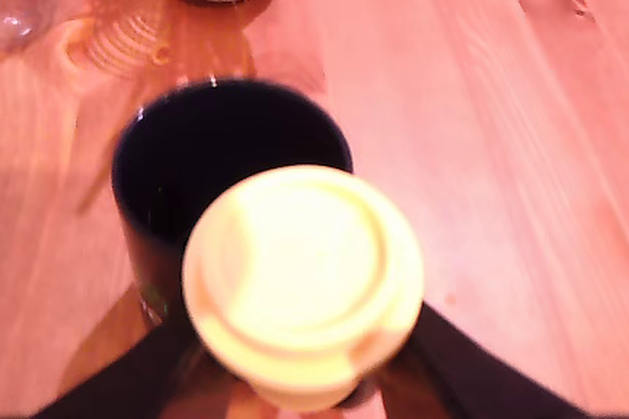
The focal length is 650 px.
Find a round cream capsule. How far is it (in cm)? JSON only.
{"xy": [302, 278], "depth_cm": 9.4}
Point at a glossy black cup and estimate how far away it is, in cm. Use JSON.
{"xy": [185, 156], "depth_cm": 25.7}
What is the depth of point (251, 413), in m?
0.267
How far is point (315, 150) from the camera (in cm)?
24.6
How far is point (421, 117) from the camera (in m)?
0.376
